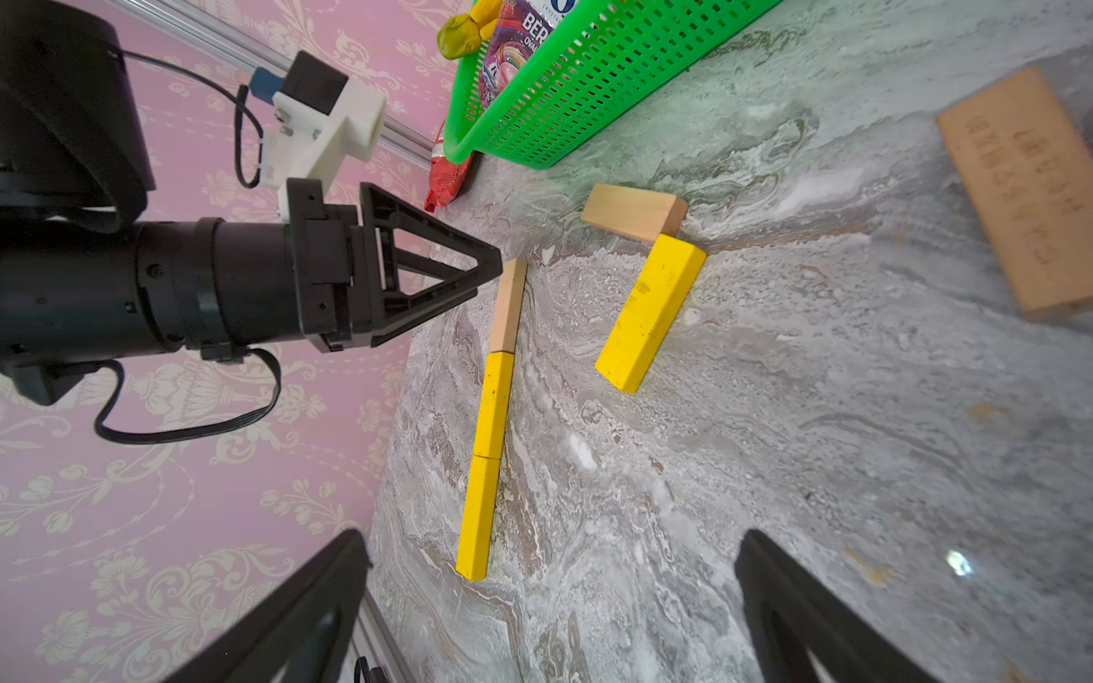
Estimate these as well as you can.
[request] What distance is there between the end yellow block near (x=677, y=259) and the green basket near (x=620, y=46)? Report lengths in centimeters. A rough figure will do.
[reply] 14 cm
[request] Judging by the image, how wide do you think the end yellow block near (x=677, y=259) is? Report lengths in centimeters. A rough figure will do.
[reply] 3 cm
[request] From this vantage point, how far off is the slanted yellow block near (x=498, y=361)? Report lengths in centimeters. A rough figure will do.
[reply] 36 cm
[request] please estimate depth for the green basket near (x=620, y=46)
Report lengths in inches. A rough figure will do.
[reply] 10 in
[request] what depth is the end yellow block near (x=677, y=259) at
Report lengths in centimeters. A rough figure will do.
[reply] 22 cm
